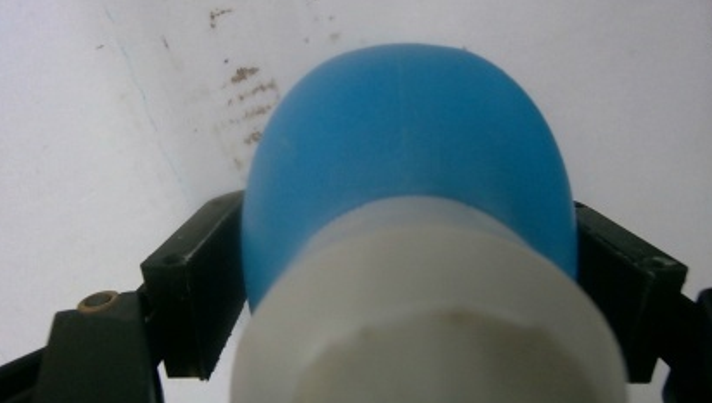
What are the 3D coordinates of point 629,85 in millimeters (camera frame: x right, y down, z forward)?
(143, -61, 195)

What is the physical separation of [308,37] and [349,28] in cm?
2.3

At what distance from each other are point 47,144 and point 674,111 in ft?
1.176

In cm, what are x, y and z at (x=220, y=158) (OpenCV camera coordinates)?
(-8.0, -2.6, 22.1)

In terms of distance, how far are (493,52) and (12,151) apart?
0.955ft

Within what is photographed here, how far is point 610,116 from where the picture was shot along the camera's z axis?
7.82 inches

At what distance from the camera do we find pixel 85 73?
216 mm

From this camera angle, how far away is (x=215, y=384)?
25.5 cm

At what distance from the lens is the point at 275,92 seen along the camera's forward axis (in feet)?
0.689

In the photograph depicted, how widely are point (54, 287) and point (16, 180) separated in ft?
0.242

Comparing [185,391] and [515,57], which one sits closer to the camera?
[515,57]

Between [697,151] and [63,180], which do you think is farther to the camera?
[63,180]

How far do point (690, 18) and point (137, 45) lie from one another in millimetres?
291

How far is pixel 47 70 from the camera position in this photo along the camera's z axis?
21.8 cm

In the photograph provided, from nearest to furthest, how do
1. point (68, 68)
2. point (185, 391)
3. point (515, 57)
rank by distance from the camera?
1. point (515, 57)
2. point (68, 68)
3. point (185, 391)

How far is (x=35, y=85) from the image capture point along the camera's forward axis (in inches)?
8.67

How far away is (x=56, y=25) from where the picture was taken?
0.212m

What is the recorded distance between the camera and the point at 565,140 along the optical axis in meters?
0.203

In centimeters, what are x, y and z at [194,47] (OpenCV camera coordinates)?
(-9.0, -8.6, 20.8)

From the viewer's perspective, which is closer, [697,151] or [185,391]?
[697,151]

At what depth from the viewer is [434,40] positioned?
0.649 ft

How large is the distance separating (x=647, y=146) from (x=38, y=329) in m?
0.399

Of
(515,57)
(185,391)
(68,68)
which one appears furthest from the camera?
(185,391)
